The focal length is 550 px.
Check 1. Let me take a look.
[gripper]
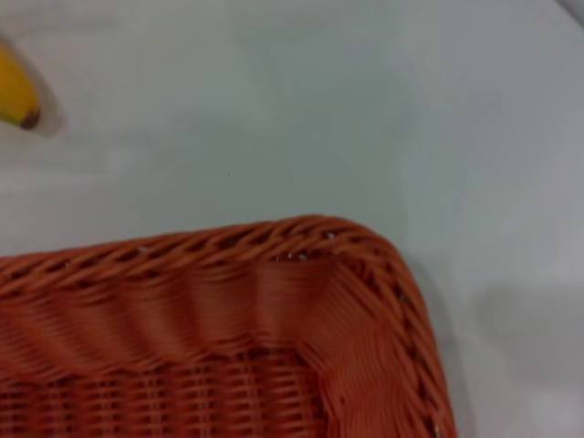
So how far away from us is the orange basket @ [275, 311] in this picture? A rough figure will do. approximately 252 mm
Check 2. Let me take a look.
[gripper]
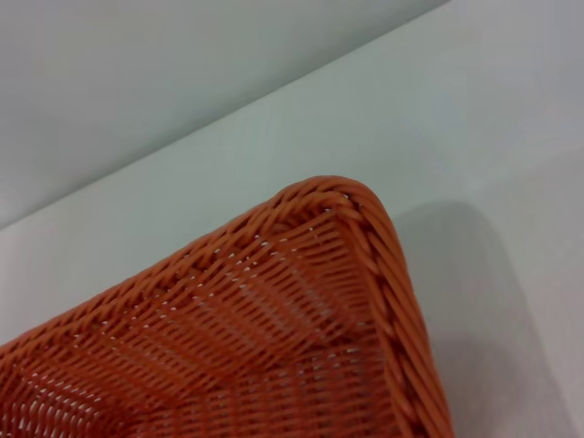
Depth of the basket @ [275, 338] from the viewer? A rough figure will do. approximately 299 mm
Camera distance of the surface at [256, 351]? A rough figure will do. approximately 306 mm
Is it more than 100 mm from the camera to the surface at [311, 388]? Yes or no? yes
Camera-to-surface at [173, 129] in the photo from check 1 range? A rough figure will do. approximately 321 mm
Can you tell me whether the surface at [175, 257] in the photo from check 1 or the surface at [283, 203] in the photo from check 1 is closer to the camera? the surface at [175, 257] in the photo from check 1
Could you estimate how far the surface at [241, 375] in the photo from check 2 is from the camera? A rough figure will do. approximately 316 mm
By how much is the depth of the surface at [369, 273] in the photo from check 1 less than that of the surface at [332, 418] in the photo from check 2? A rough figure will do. 57 mm
